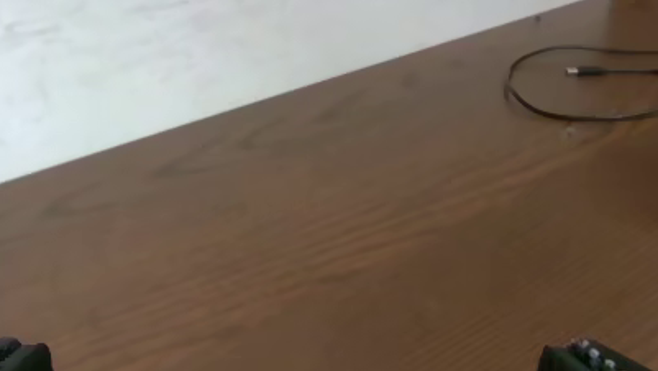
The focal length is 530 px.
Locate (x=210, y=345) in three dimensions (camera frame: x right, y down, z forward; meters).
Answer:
(-0.075, 0.100, 0.331)

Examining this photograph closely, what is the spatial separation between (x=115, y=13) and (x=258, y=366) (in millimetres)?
401

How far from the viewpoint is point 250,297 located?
367 millimetres

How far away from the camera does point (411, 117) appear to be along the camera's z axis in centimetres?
59.7

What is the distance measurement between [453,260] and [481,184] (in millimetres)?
108

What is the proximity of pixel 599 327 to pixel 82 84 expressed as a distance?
0.509 m

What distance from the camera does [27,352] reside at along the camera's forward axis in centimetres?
8.7

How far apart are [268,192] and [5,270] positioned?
22.5 cm

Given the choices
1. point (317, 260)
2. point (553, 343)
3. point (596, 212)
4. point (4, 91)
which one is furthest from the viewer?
point (4, 91)

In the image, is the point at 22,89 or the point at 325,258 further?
the point at 22,89

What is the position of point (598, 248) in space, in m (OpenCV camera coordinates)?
(0.189, 0.045, 0.385)

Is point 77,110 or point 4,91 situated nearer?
point 4,91

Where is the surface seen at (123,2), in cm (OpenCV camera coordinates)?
(-21.2, -18.9, 53.5)

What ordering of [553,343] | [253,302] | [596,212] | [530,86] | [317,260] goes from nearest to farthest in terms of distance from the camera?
[553,343], [253,302], [317,260], [596,212], [530,86]

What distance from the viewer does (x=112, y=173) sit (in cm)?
53.7

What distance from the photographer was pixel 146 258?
412mm

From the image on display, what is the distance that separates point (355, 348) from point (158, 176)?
0.294 m

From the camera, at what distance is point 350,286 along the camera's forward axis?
0.371 metres

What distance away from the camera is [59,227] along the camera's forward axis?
460mm

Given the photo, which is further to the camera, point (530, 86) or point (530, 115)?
point (530, 86)

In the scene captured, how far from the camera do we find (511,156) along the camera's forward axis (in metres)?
0.507

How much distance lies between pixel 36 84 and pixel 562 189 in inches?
19.81

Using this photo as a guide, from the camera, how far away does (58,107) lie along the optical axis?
1.765 feet
